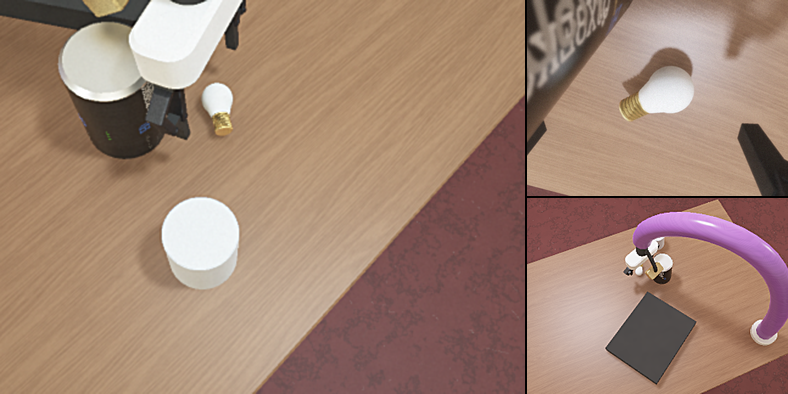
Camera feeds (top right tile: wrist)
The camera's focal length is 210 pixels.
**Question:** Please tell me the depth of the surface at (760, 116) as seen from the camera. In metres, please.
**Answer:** 0.156

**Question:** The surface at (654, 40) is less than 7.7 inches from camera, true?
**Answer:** yes

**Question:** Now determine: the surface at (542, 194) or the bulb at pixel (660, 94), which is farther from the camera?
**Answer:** surface at (542, 194)

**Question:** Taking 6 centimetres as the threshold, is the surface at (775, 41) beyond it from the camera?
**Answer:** yes

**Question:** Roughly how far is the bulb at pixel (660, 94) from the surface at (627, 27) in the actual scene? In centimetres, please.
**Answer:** 4.5

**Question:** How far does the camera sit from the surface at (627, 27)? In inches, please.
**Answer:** 4.9

